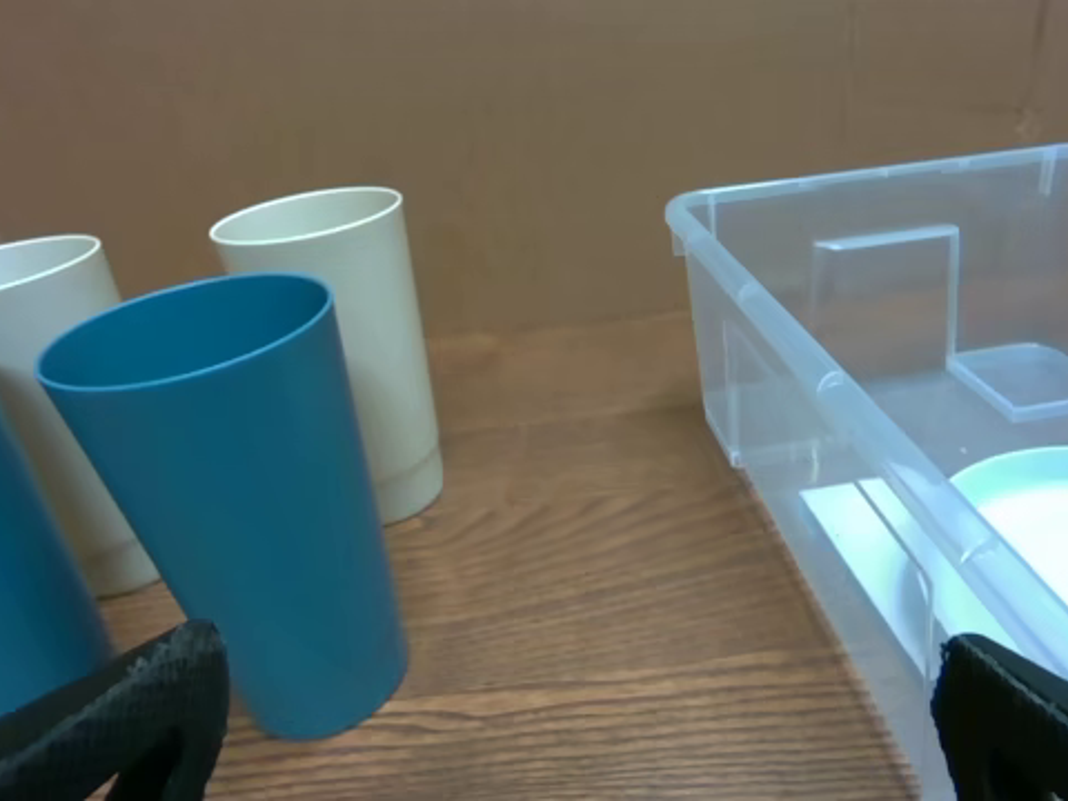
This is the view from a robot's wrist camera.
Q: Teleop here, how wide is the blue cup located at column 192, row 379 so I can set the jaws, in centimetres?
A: 7.6
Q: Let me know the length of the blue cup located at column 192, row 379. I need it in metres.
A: 0.178
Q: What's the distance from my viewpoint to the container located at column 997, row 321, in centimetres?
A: 46.8
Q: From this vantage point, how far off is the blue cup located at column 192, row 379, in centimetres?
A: 19.9
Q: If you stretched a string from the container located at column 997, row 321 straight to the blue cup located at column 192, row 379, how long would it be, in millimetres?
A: 465
